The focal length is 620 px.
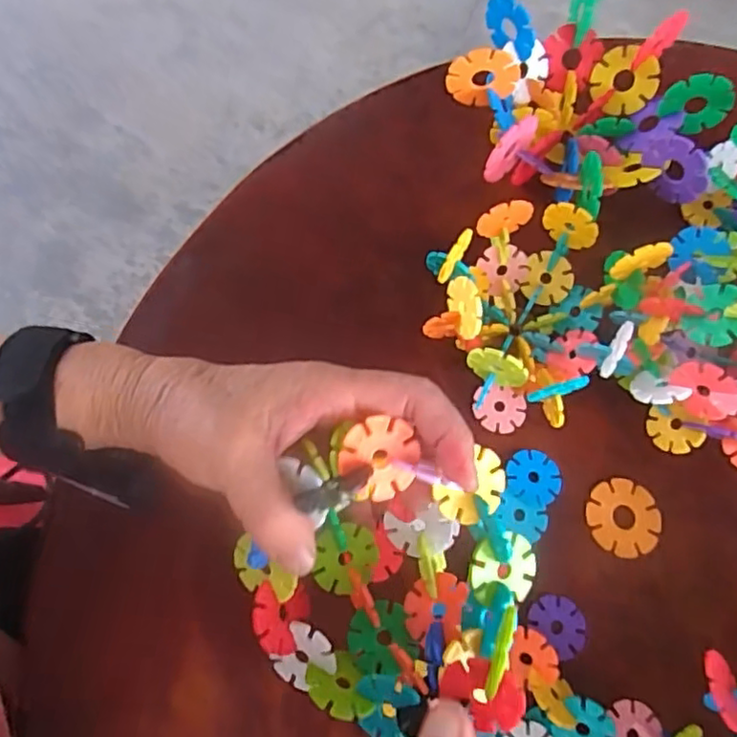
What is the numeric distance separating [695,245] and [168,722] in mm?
358

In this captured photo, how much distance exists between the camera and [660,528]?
361 millimetres

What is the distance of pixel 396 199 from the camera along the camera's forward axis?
419 millimetres

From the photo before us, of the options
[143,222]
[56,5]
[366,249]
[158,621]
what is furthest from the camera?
[56,5]

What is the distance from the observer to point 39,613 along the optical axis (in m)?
0.31

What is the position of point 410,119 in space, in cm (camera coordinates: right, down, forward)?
(3.0, -17.5, 43.2)

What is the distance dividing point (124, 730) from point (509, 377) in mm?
250

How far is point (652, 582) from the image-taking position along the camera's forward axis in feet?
1.15

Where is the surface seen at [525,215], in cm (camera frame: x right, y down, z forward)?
(8.8, -8.7, 34.6)

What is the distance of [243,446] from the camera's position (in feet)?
0.76

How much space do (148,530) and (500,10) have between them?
0.38m

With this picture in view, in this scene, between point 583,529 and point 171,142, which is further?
point 171,142

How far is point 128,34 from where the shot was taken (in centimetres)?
109.2

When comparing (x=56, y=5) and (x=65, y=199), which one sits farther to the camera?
(x=56, y=5)

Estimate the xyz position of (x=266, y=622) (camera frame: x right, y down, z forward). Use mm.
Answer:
(-41, 103, 258)

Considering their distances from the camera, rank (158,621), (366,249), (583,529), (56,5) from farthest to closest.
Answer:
(56,5) → (366,249) → (583,529) → (158,621)

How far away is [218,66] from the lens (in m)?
1.08

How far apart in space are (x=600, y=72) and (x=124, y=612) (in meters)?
0.44

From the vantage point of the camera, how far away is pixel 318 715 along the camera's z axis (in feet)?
1.03

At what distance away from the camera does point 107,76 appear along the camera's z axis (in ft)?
3.44

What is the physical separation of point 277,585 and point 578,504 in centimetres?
18.9

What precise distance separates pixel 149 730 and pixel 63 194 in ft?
2.92

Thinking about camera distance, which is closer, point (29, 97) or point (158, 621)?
point (158, 621)
